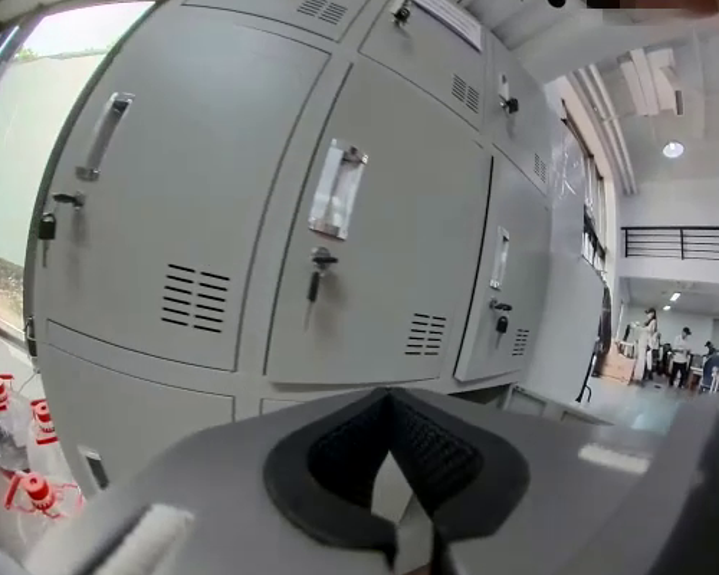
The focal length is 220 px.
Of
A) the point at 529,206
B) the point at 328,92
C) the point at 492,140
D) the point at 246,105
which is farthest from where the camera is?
the point at 529,206

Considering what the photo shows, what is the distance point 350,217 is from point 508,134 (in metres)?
0.43

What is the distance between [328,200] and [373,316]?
144 millimetres

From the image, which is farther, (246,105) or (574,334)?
(574,334)

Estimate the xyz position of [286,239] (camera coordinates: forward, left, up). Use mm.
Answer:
(228, 78, 51)

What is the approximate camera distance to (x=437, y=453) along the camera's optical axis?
68 mm

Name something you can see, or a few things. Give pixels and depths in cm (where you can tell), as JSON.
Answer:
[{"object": "hall", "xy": [683, 351]}, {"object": "handle", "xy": [337, 189], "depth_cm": 22.9}, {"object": "key", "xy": [318, 269]}]

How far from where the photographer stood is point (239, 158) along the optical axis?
20.0 cm

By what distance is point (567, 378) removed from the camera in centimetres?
48.8

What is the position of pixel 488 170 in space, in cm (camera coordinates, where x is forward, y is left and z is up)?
(32.5, -23.0, 21.8)

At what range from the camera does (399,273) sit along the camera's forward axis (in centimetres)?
27.2

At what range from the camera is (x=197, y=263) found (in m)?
0.20

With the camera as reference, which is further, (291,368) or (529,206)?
(529,206)

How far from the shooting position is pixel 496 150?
33.3 cm

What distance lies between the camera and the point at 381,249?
259 mm

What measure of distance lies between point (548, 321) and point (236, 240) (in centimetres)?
68.4

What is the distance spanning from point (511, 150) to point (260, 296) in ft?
1.77

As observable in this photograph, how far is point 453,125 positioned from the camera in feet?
0.95
